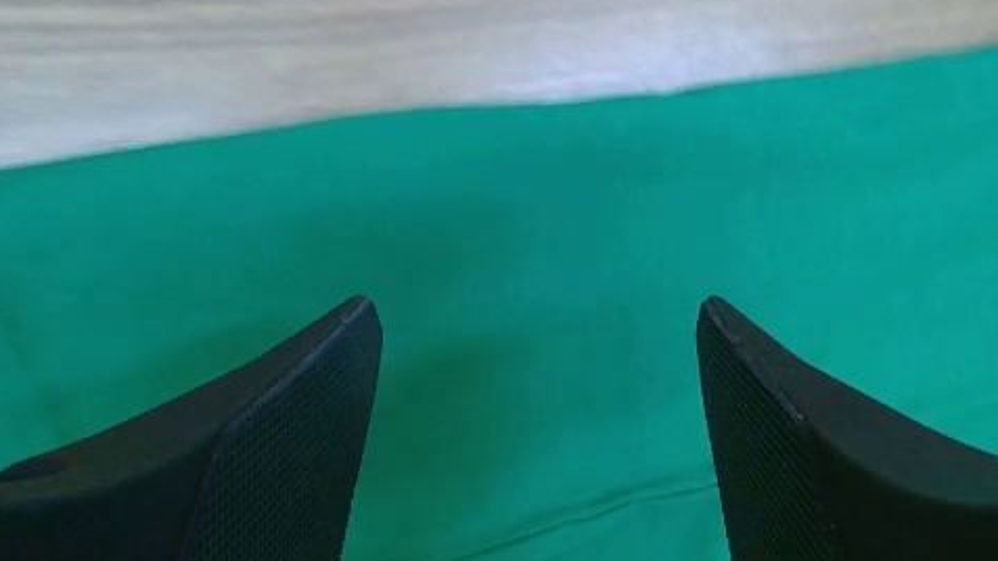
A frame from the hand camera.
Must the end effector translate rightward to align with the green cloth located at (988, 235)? yes
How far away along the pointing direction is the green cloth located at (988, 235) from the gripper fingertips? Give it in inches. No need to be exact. About 3 in, forward only.
